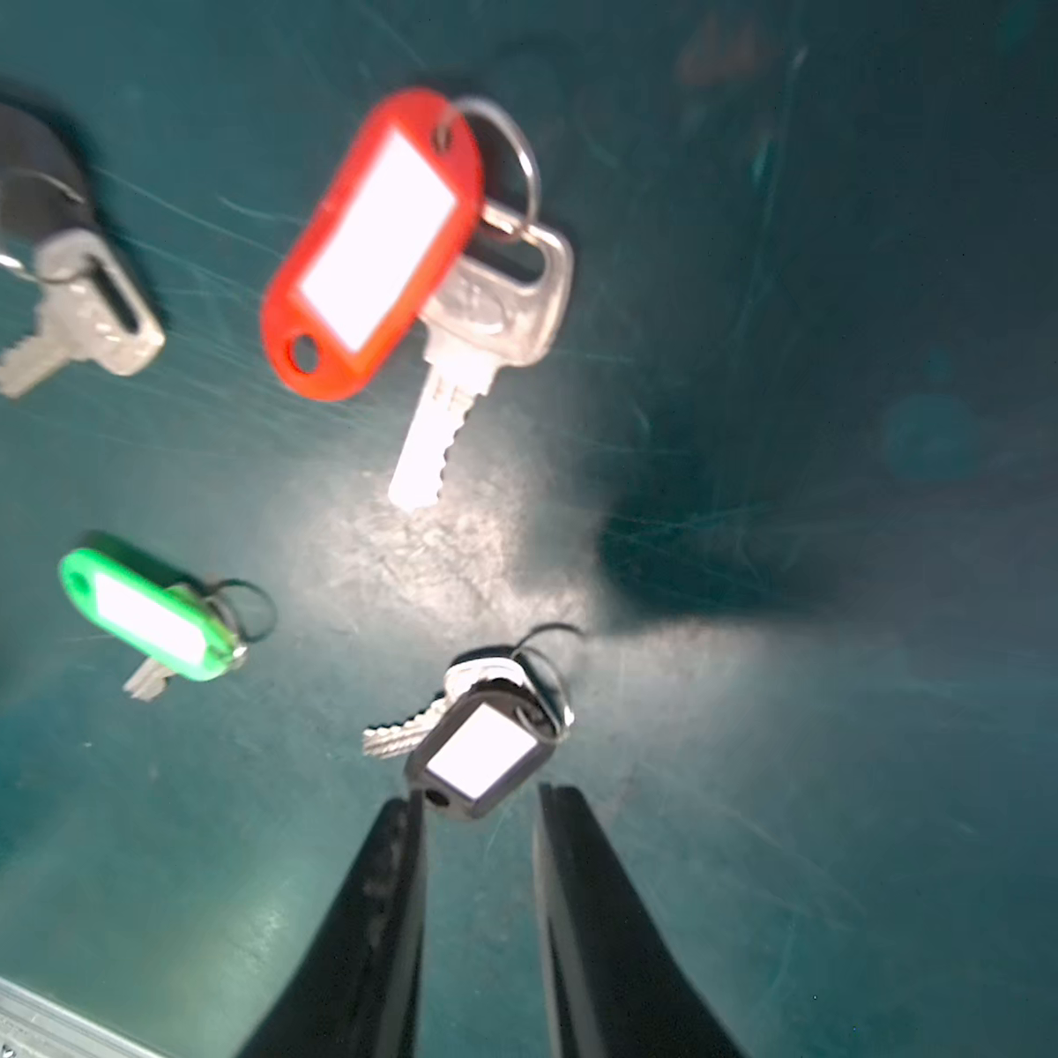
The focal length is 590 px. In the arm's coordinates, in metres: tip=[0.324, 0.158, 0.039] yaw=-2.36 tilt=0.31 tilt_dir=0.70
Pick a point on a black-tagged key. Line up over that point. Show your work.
Black-tagged key: pixel (481, 756)
Going straight down, the gripper lands at: (542, 708)
Offset right in the image ≈ -0.013 m
Offset up in the image ≈ -0.018 m
Image right, in the arm's axes = (cos(yaw), sin(yaw)) = (cos(-2.36), sin(-2.36)) = (-0.710, -0.704)
Image up, in the arm's axes = (-sin(yaw), cos(yaw)) = (0.704, -0.710)
Move = offset right * image right + offset up * image up = -0.013 * (-0.710, -0.704) + (-0.018) * (0.704, -0.710) = (-0.003, 0.022) m
New position = tip + move = (0.324, 0.158) + (-0.003, 0.022) = (0.321, 0.180) m
Distance to move = sqrt((-0.003)^2 + 0.022^2) = 0.022 m
Lined up already (within 0.02 m)? 0.022 >= 0.02, so no
